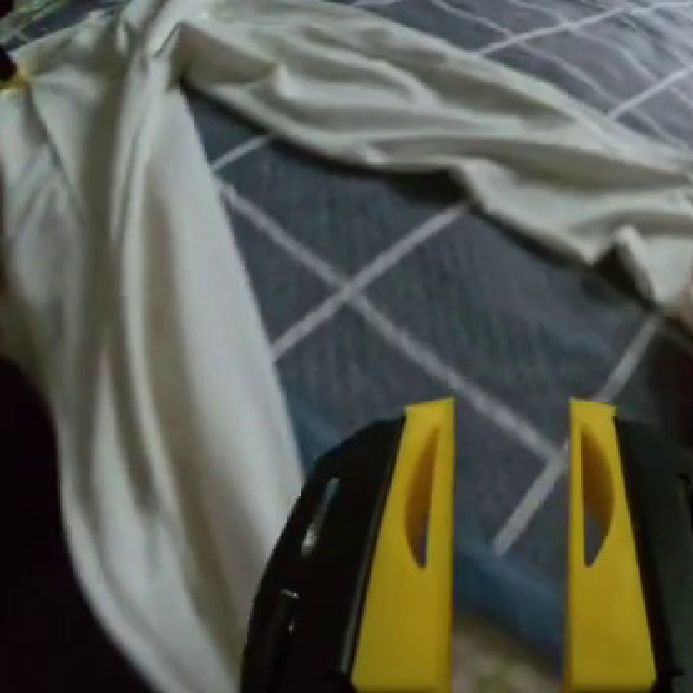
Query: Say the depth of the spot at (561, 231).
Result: 0.342 meters
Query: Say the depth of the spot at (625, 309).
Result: 0.309 meters
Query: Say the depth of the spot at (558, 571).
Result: 0.213 meters
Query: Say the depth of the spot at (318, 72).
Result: 0.460 meters
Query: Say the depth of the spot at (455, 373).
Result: 0.284 meters
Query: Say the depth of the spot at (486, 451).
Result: 0.255 meters
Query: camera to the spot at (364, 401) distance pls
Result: 0.276 meters
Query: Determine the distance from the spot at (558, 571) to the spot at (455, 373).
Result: 0.134 meters
